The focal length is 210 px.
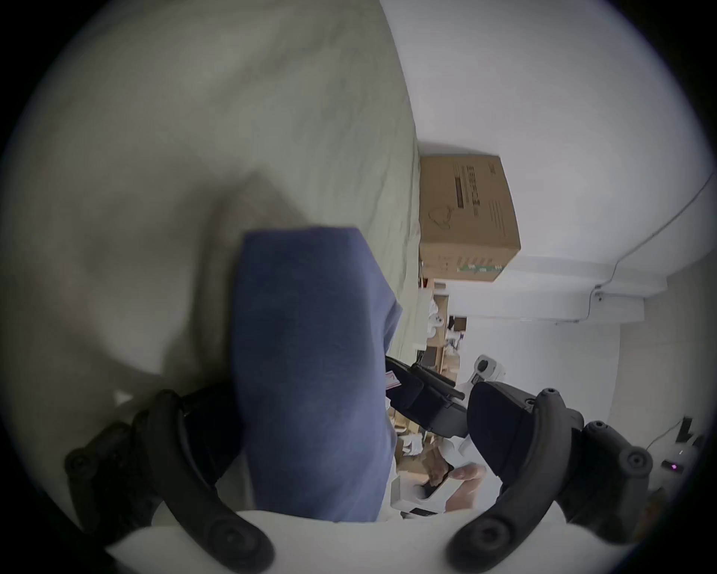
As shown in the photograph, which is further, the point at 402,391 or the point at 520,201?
the point at 520,201

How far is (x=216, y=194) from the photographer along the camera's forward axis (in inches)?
2.25

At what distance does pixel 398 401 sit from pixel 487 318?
3263 millimetres

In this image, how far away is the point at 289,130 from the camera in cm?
8.5

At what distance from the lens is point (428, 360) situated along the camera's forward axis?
7.496 ft

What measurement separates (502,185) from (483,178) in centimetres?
11.0

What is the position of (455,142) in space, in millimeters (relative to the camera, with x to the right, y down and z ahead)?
(531, -799, 910)

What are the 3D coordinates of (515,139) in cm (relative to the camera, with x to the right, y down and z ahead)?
(83.7, -79.0, 73.9)

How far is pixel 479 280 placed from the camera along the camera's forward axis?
49.24 inches

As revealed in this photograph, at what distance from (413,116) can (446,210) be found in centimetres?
51.1

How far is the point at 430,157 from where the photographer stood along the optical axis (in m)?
1.035

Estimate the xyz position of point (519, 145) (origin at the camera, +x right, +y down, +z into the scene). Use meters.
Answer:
(0.875, -0.776, 0.760)

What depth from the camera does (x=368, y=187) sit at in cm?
20.5

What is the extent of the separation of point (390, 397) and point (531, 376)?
11.904ft

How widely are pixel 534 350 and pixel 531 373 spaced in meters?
0.364

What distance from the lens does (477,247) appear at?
0.853 m

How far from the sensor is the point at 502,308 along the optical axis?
8.939ft

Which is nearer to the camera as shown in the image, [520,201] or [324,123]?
[324,123]

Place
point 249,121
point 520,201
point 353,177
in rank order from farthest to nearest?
1. point 520,201
2. point 353,177
3. point 249,121

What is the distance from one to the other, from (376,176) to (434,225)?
2.591 ft

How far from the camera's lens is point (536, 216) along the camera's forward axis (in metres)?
1.278

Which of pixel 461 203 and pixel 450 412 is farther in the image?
pixel 461 203

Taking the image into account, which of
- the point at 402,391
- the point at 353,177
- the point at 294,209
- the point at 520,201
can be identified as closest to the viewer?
the point at 294,209
